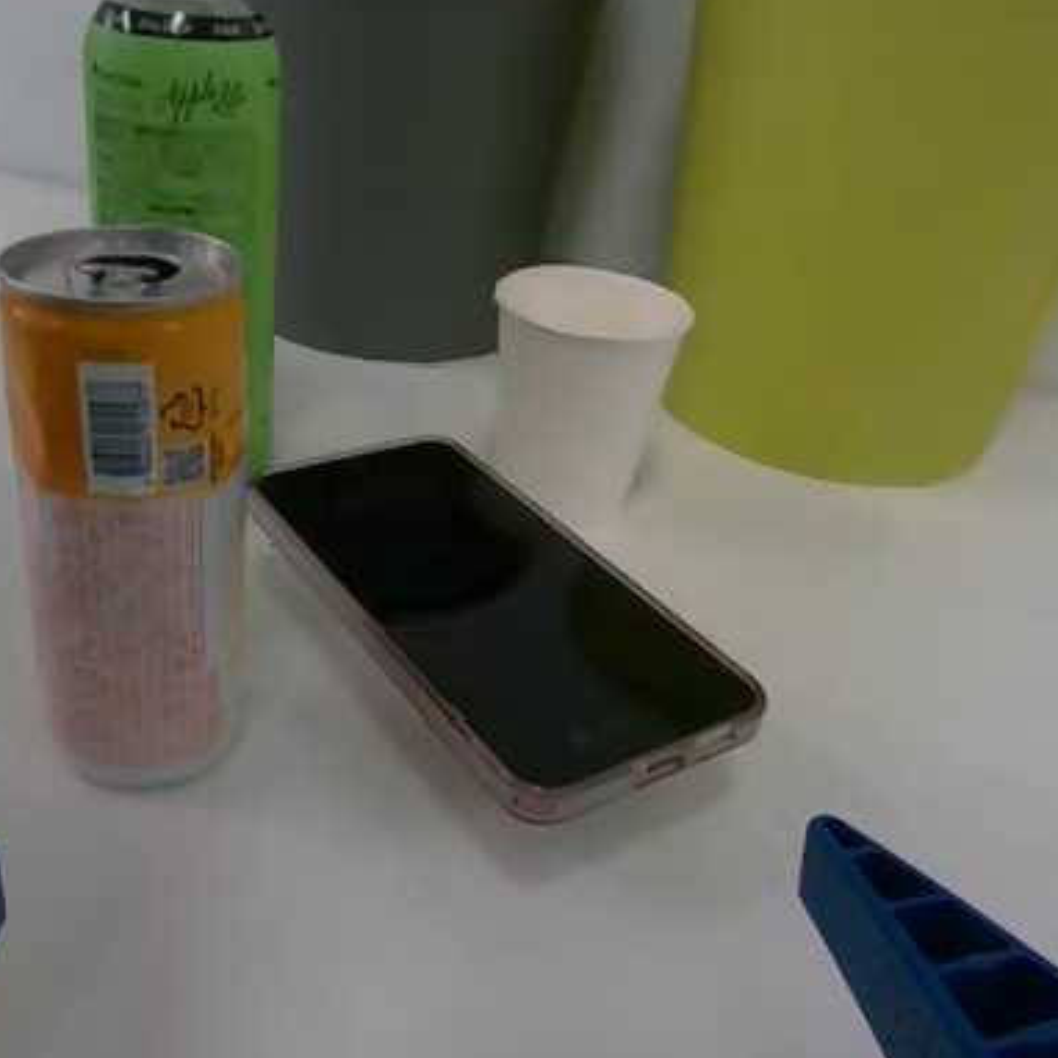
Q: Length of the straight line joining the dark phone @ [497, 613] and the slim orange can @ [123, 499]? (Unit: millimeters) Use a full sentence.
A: The actual distance between the dark phone @ [497, 613] and the slim orange can @ [123, 499] is close to 111 mm.
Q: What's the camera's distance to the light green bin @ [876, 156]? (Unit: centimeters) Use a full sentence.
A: The z-distance from the camera to the light green bin @ [876, 156] is 39.7 cm.
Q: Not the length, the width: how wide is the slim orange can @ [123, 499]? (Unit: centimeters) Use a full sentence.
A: Side to side, the width of the slim orange can @ [123, 499] is about 5.0 cm.
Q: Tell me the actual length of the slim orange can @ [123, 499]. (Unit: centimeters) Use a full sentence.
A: The longest visible dimension of the slim orange can @ [123, 499] is 13.8 cm.
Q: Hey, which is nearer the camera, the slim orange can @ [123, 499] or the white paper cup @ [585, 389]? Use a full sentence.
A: The nearer to the camera, of the slim orange can @ [123, 499] and the white paper cup @ [585, 389], is the slim orange can.
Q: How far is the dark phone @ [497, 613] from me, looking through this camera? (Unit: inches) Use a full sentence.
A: The distance between the lens and the dark phone @ [497, 613] is 11.7 in.
